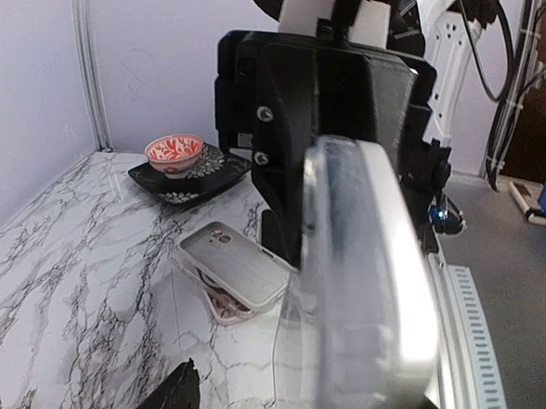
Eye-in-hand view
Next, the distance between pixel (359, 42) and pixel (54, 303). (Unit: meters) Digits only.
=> 0.451
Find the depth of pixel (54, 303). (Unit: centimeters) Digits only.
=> 34.2
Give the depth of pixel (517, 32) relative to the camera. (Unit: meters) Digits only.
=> 0.449
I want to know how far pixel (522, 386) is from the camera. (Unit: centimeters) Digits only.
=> 23.9
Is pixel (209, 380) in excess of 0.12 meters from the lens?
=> yes
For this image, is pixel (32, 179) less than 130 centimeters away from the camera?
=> yes
